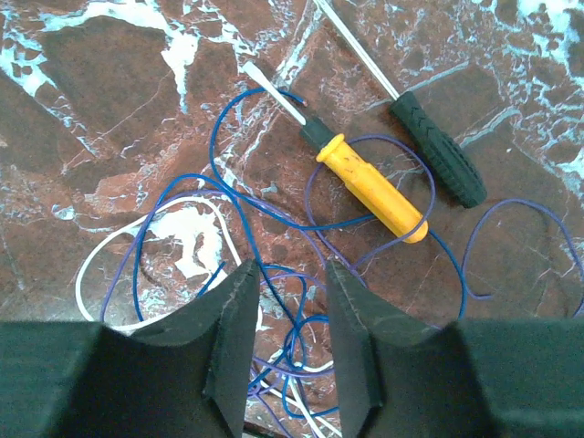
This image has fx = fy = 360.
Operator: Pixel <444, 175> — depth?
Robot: 19.6 centimeters
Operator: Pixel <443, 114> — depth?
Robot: 20.5 centimeters
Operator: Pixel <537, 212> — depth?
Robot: 21.5 centimeters
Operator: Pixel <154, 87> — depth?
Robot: 19.1 centimeters
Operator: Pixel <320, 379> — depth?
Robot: 6.5 centimeters
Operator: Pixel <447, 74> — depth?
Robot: 20.4 centimeters
